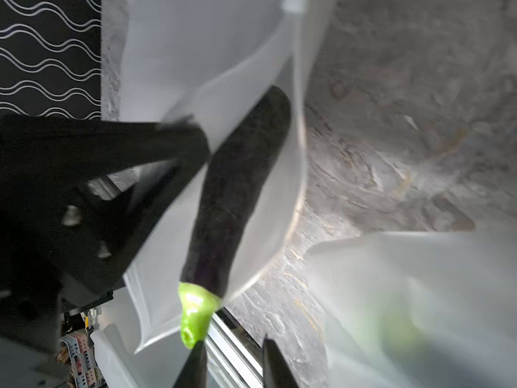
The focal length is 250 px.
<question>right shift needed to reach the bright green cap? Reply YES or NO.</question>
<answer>NO</answer>
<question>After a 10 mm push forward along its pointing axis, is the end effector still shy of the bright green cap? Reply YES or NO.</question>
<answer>YES</answer>
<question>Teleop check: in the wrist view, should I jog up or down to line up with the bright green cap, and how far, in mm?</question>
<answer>2 mm up</answer>
